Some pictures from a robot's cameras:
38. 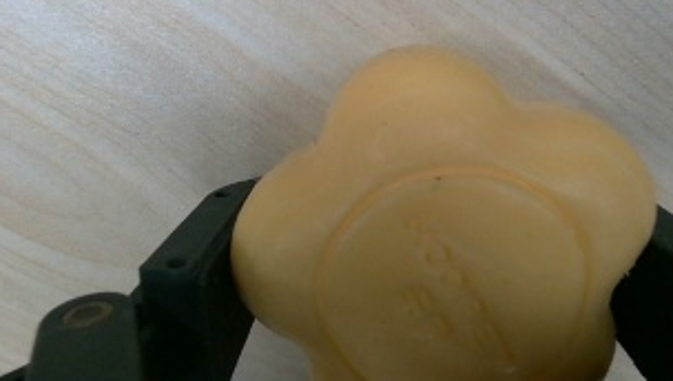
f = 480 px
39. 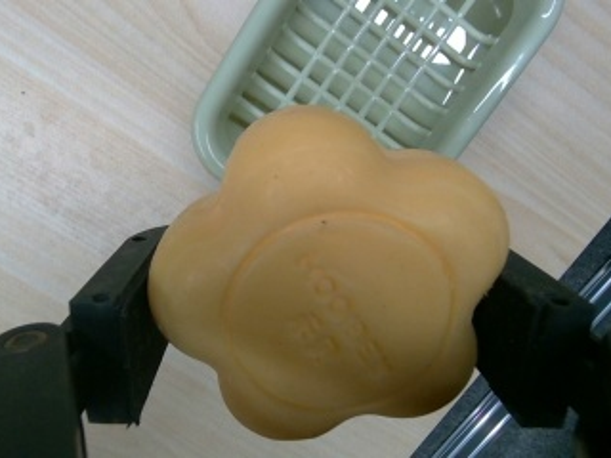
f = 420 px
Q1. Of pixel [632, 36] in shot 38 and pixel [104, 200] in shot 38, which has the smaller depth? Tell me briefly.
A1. That would be pixel [632, 36] in shot 38.

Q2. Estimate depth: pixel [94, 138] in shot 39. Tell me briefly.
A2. About 16.9 centimeters.

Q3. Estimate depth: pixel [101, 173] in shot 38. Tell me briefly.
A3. It's about 11.1 centimeters away.

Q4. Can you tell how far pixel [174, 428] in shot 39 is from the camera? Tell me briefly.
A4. 20.5 centimeters.

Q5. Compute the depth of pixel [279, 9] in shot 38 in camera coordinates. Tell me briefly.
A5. Somewhere near 9.5 centimeters.

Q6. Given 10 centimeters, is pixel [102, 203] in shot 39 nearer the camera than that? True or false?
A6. false

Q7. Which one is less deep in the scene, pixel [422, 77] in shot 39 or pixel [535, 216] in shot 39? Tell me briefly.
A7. Pixel [422, 77] in shot 39 is closer.

